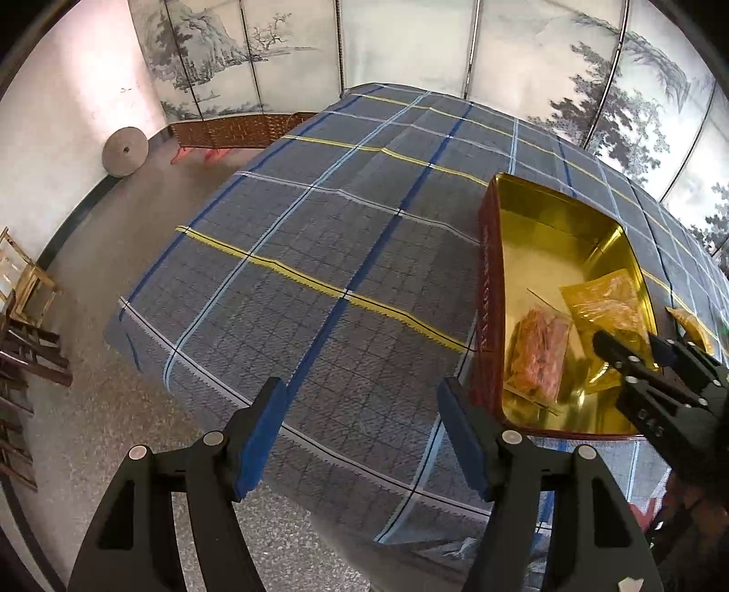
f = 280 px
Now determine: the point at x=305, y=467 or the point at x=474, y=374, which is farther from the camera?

the point at x=474, y=374

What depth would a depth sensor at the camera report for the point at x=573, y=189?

roughly 30.9 centimeters

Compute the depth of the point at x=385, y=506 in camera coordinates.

roughly 13.9 centimeters

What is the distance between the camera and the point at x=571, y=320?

roughly 19.5 centimeters

